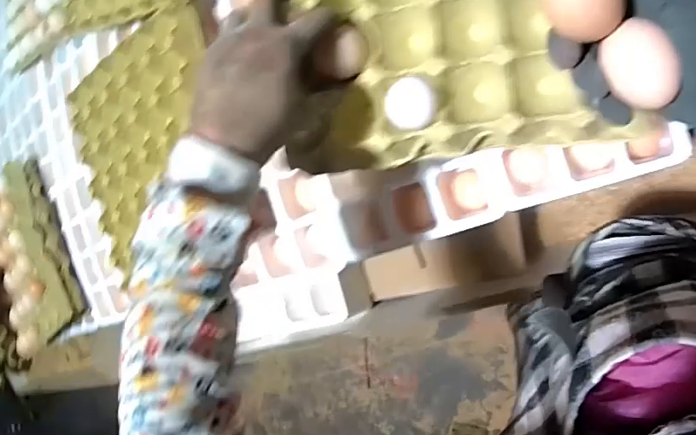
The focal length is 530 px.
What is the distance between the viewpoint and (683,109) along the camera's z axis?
22.7 centimetres

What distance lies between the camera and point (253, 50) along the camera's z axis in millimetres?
329

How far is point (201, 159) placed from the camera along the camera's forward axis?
30.7 cm

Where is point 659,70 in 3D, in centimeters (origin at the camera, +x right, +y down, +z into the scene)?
(14.8, -7.3, 21.5)

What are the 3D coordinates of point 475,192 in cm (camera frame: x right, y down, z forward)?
(12.5, -2.4, 50.2)

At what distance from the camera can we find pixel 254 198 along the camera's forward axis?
0.60 metres

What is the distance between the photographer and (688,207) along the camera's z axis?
564 millimetres

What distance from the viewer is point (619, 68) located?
228 millimetres

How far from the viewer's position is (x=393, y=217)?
543mm

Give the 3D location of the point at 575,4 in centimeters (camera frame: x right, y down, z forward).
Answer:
(9.8, -9.8, 20.8)

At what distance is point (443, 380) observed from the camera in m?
1.48

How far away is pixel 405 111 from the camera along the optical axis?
366 millimetres
